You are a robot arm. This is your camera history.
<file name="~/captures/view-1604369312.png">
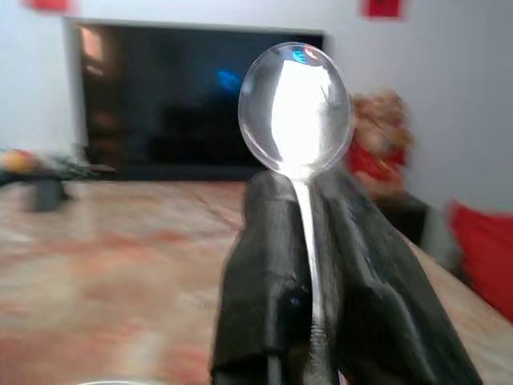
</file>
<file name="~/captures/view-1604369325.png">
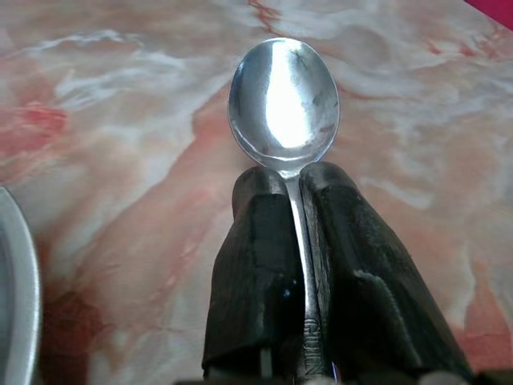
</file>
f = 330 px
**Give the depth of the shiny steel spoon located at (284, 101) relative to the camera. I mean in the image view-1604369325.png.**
About 11.9 cm.

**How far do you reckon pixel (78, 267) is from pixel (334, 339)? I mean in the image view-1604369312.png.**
Close to 47.1 cm.

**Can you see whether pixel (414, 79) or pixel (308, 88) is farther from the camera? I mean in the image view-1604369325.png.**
Pixel (414, 79) is the more distant one.

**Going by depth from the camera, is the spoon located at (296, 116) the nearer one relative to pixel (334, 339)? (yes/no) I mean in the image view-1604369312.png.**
No.

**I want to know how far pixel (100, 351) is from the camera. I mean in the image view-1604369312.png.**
Pixel (100, 351) sits about 30.6 cm away.

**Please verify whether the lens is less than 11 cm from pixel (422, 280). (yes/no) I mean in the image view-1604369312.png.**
Yes.

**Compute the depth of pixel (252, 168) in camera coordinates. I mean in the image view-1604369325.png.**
Approximately 11.1 cm.

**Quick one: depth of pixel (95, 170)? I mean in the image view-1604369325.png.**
About 14.5 cm from the camera.

